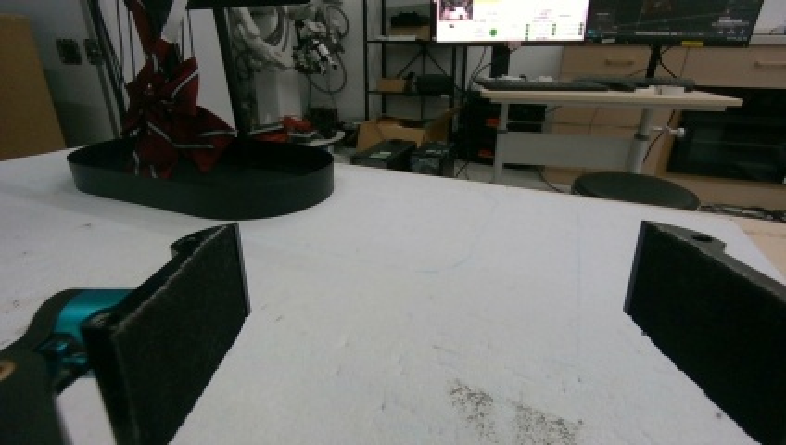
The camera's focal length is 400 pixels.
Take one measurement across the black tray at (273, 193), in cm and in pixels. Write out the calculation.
True span ≈ 25.3 cm
Edges: (74, 178), (332, 182)
Span in the image = √((332 - 74)² + (182 - 178)²) = 258 px
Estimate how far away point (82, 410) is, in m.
0.161
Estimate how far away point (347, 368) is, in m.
0.183
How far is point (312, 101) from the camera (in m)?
3.479
